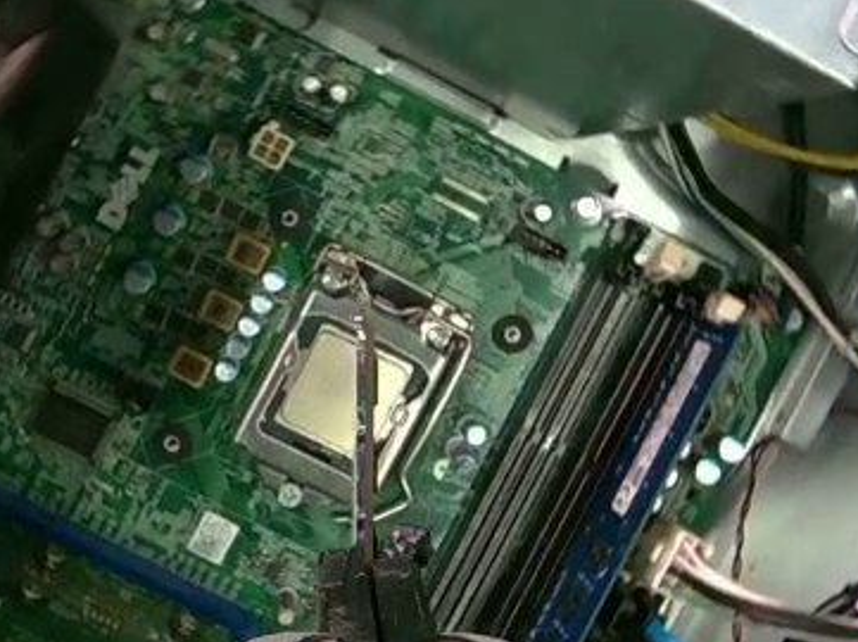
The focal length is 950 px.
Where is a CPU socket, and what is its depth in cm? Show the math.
Pixel: (300, 419)
Edge pixels: (282, 347), (431, 420)
Apparent span = √((431 - 282)² + (420 - 347)²) = 166 px
Real span ≈ 4.9 cm
Distance = focal length × real span / apparent span = 950 × 4.9 / 166 = 28.0 cm
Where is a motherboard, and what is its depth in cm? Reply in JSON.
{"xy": [120, 486], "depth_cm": 27.8}
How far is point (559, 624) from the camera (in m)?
0.263
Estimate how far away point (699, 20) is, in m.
0.145
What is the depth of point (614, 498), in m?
0.268
